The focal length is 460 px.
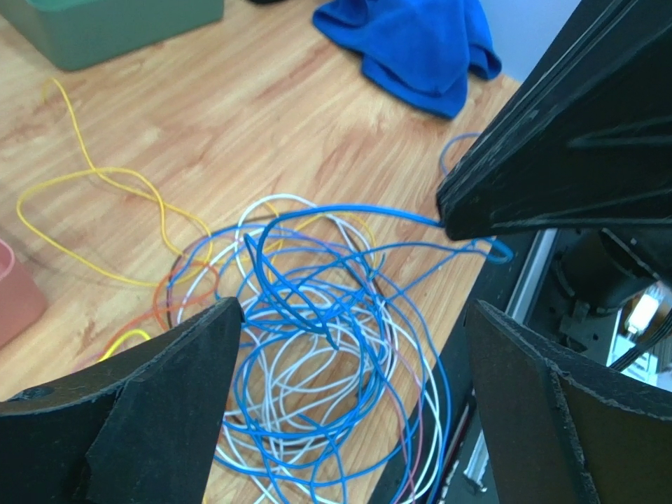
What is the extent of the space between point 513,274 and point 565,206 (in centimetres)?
30.0

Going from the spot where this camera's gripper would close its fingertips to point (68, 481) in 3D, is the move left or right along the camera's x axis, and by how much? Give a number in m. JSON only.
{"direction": "left", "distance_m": 0.042}

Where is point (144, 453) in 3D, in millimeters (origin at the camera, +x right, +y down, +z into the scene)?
(-35, 37, 83)

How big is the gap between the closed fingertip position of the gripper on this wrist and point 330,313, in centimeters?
17.7

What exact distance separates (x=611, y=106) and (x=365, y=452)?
0.833 feet

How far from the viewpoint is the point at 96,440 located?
0.068 metres

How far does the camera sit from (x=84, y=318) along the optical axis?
29.7 cm

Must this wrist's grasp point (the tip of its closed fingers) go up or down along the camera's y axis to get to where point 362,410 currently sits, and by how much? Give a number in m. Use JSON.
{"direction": "down", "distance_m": 0.084}

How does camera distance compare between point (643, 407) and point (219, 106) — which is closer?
point (643, 407)

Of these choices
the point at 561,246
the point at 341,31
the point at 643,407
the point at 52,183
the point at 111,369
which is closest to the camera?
the point at 643,407

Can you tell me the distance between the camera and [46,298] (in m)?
0.299

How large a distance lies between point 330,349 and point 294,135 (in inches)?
8.17

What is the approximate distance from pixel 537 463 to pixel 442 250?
12.08 inches

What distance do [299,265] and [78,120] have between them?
219 mm

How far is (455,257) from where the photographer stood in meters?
0.387

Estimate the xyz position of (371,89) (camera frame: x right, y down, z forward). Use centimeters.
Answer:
(3.8, -17.0, 47.8)

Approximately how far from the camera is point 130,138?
1.246 feet

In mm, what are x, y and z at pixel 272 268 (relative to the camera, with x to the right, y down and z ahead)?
(-45, 12, 330)

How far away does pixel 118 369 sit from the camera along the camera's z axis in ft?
0.292

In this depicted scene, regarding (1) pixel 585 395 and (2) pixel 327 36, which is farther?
(2) pixel 327 36

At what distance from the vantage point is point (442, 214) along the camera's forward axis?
0.122 meters

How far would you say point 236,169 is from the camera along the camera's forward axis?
0.386 m

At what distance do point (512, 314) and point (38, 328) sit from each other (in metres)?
0.340

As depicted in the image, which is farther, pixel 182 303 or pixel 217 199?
pixel 217 199

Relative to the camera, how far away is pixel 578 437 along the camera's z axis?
0.237 feet

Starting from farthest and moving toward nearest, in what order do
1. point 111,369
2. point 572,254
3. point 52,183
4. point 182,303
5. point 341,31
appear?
point 341,31 → point 572,254 → point 52,183 → point 182,303 → point 111,369

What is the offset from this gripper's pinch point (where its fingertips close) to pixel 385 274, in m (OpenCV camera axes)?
(0.034, -0.003, 0.214)
